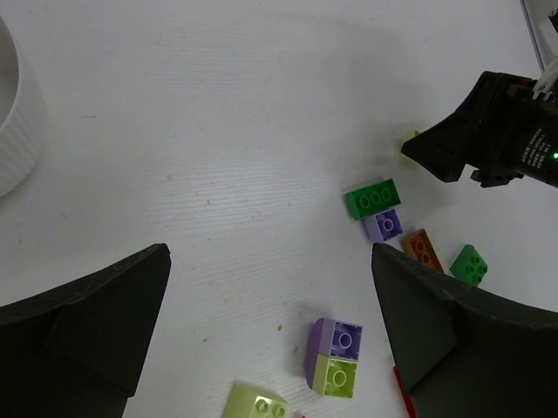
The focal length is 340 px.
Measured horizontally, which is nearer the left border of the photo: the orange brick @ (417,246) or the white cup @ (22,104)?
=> The white cup.
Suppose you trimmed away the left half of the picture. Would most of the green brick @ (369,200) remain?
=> Yes.
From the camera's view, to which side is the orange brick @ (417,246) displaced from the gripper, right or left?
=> Right.
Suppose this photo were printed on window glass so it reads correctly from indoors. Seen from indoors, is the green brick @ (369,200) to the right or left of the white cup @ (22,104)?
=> Right.
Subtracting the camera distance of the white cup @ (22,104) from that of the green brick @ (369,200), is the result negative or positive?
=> Positive.
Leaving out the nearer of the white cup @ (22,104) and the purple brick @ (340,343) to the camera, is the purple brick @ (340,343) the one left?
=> Yes.
